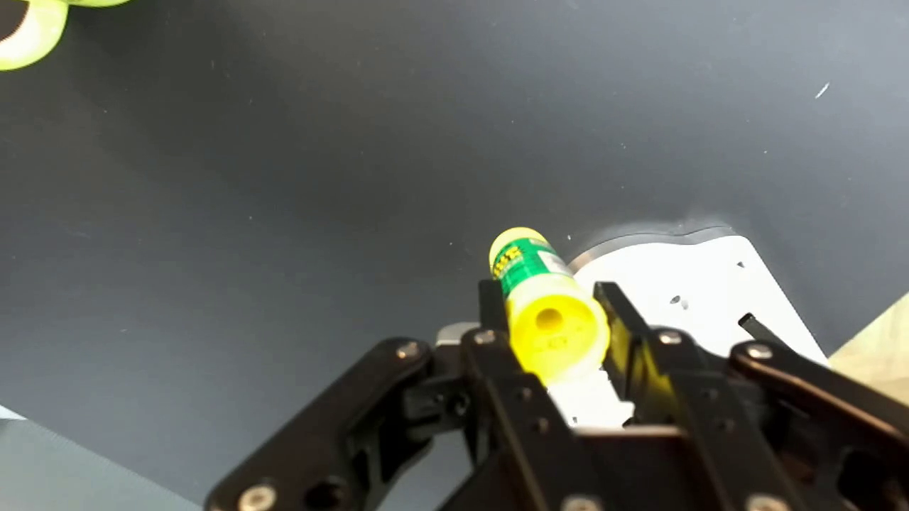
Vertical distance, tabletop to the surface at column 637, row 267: 2 cm
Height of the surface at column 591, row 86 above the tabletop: 0 cm
